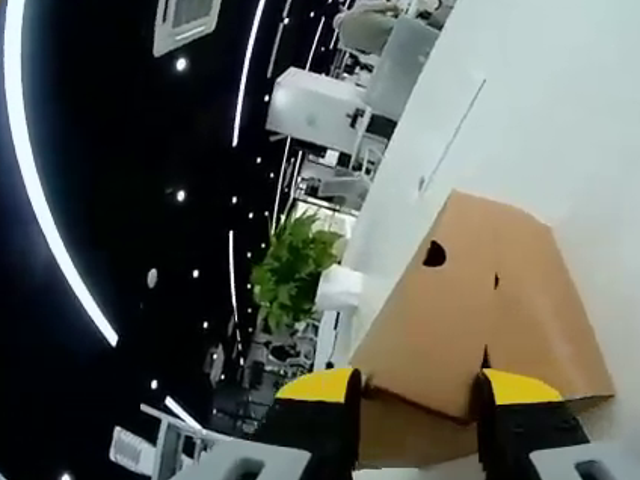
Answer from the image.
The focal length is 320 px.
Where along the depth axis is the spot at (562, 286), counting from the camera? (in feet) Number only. 0.5
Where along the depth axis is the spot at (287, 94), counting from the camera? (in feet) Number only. 18.0
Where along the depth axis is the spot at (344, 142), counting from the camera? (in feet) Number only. 18.9
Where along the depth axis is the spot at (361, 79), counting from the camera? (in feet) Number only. 18.3
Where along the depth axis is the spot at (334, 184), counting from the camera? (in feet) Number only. 9.8
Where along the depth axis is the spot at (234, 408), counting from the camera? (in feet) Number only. 9.3
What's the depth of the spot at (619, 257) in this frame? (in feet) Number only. 0.4
